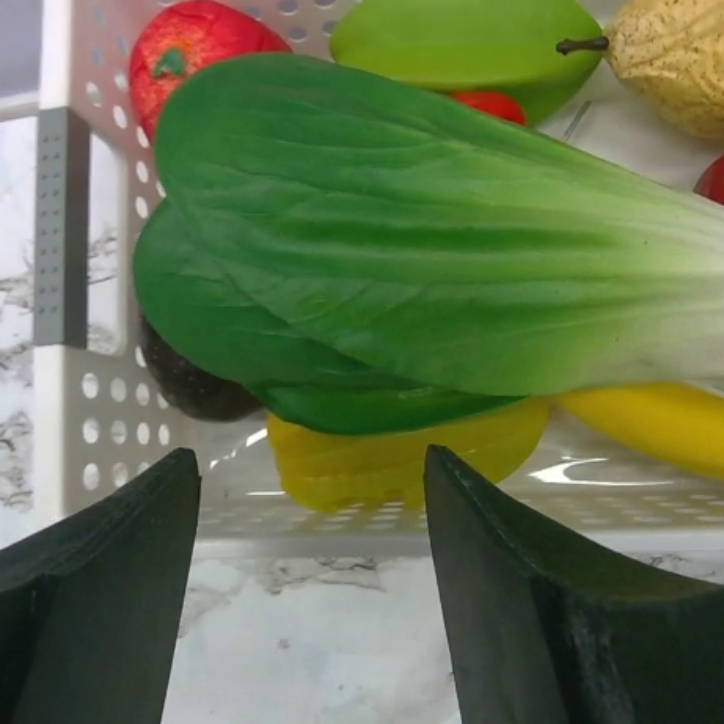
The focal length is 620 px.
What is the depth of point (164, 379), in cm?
21.6
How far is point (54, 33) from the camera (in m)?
0.203
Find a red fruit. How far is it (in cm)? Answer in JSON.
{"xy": [197, 40], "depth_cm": 20.5}
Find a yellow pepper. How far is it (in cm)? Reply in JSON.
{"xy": [377, 460], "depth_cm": 20.1}
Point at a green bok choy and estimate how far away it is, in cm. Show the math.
Location: (456, 266)
Edge pixels: (450, 419), (535, 133)
Size in pixels = sqrt((535 - 450)^2 + (419 - 133)^2) = 298 px
Real size: about 7.6 cm
Depth = focal length * real size / size in pixels = 620 * 7.6 / 298 = 15.8 cm
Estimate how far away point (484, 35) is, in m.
0.202
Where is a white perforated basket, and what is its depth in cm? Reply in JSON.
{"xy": [102, 424], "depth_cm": 20.6}
